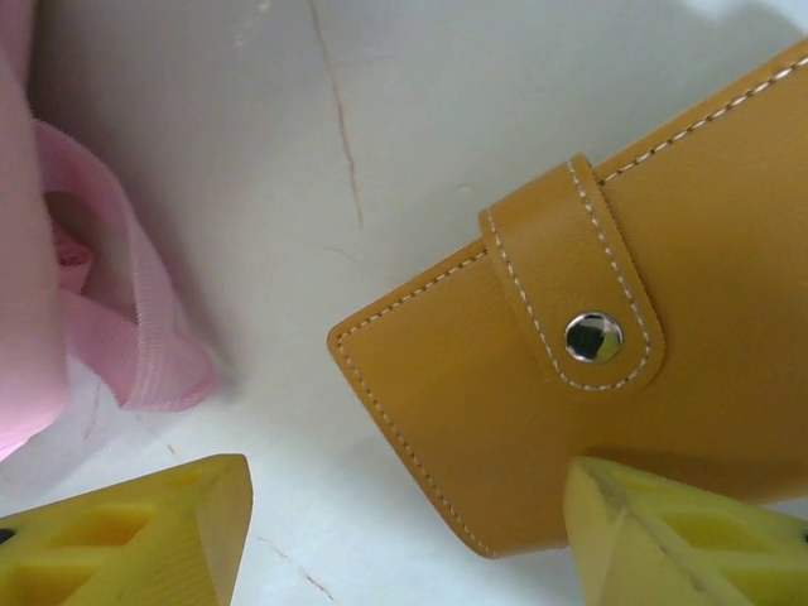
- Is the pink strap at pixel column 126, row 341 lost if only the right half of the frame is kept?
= yes
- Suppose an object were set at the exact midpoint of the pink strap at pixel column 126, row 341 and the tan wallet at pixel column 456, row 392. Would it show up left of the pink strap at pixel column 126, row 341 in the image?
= no
